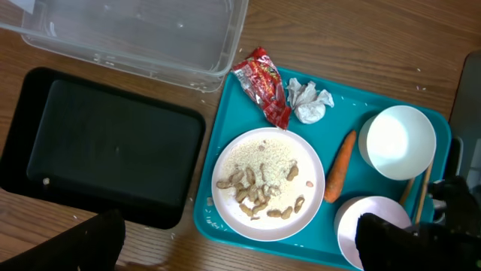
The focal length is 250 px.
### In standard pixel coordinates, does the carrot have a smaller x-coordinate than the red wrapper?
no

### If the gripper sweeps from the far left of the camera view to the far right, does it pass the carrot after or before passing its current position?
after

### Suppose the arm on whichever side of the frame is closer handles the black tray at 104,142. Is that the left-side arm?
yes

